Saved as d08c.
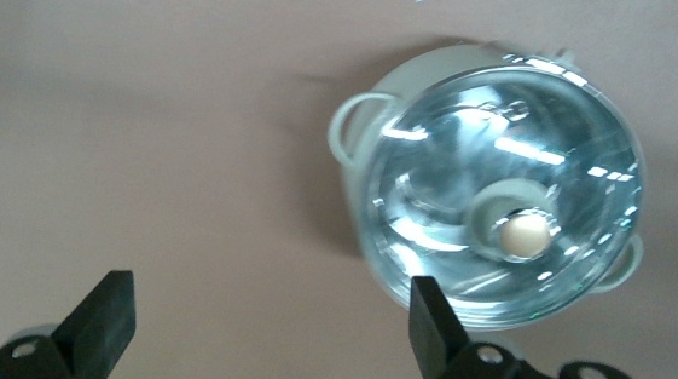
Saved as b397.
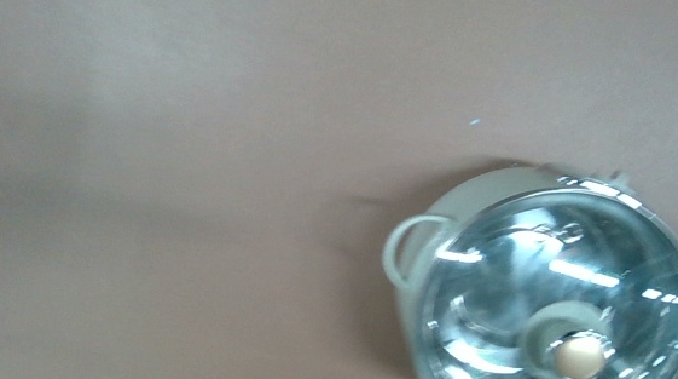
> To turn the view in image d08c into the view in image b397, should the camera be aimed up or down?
up
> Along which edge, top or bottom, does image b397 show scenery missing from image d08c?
top
